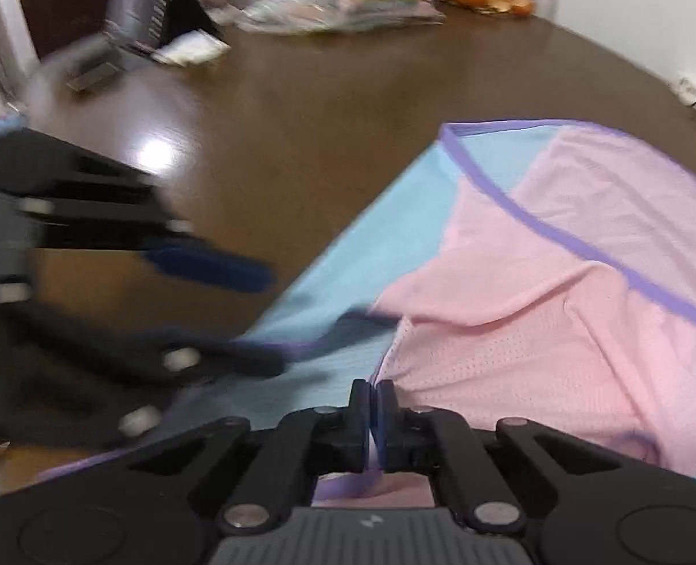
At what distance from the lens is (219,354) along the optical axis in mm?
146

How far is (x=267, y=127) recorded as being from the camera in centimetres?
34.2

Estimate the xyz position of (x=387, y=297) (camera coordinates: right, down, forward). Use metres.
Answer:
(0.019, 0.007, 0.207)

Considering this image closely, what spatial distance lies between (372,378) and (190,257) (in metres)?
0.092

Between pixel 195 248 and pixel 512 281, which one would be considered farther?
pixel 512 281

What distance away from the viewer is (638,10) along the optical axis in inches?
16.92

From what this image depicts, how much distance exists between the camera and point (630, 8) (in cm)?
44.0

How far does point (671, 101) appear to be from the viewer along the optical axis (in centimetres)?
39.5

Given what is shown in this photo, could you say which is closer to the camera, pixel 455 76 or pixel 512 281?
pixel 512 281

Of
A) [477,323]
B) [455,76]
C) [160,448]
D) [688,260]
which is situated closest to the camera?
[160,448]

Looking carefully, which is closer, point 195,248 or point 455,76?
point 195,248

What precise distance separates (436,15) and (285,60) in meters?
0.240

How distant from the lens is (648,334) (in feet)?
0.621

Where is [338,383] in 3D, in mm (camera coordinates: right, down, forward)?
(-4, 45, 187)

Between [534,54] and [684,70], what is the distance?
23.9 centimetres

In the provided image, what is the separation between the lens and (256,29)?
20.09 inches

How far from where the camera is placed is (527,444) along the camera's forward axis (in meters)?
0.075

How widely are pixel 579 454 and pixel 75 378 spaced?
12.7cm

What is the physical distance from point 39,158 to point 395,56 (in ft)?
1.328

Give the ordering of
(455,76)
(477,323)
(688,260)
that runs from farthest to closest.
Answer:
(455,76) → (688,260) → (477,323)

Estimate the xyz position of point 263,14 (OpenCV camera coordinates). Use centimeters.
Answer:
(-12.5, -37.8, 51.4)

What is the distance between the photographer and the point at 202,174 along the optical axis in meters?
0.307

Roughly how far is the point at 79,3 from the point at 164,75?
12.620ft
